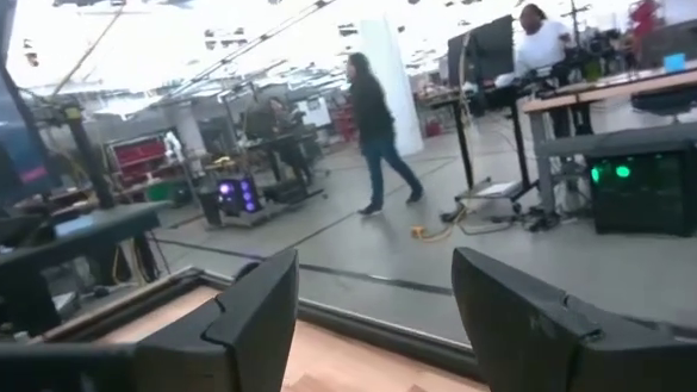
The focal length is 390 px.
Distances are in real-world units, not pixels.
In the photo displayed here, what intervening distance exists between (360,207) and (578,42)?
246.2cm

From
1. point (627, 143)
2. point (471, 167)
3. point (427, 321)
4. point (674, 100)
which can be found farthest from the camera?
point (471, 167)

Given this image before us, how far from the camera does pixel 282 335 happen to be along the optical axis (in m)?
0.087

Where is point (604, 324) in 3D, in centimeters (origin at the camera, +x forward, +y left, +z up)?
(6.4, -4.2, -2.1)

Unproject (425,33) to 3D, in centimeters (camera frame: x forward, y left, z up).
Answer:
(525.4, -104.8, 220.2)

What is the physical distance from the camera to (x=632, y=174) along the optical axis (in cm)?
221.0

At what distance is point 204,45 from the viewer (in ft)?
17.009

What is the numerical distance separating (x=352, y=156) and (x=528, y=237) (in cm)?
384.8

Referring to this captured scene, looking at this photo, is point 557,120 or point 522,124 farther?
point 522,124

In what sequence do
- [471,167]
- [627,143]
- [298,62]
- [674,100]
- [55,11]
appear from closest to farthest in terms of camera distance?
[627,143] → [674,100] → [471,167] → [55,11] → [298,62]

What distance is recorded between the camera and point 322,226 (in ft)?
13.072

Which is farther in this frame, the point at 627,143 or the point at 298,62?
the point at 298,62

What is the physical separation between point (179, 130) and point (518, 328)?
574.0cm

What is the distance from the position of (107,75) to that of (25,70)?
891 millimetres

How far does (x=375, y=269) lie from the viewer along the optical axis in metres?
2.720

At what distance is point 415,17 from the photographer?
17.154ft

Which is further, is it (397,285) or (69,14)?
(69,14)

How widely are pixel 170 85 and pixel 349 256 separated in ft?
12.181

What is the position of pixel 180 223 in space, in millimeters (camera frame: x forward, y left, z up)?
(5721, 2522, -411)

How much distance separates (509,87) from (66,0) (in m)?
4.495

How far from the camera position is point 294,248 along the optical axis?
360.2 centimetres

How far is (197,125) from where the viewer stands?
208.74 inches

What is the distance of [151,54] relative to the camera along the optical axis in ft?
16.167
